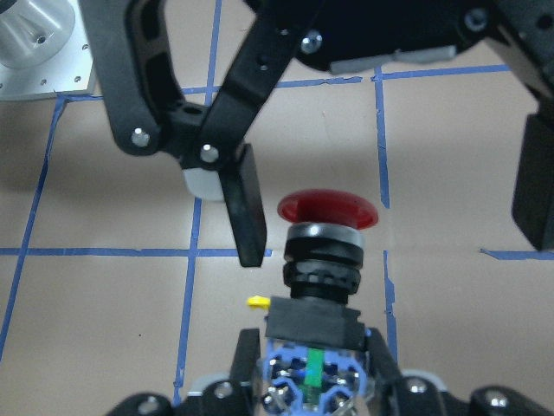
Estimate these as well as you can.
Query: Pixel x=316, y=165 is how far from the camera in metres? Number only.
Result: 0.517
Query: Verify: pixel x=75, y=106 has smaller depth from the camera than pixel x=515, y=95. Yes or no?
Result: no
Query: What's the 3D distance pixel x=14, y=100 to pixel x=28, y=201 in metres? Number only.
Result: 0.186
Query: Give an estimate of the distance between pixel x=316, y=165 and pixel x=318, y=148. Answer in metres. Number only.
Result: 0.025
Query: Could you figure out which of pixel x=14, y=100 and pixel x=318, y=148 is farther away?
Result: pixel x=14, y=100
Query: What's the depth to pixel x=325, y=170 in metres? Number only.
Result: 0.513
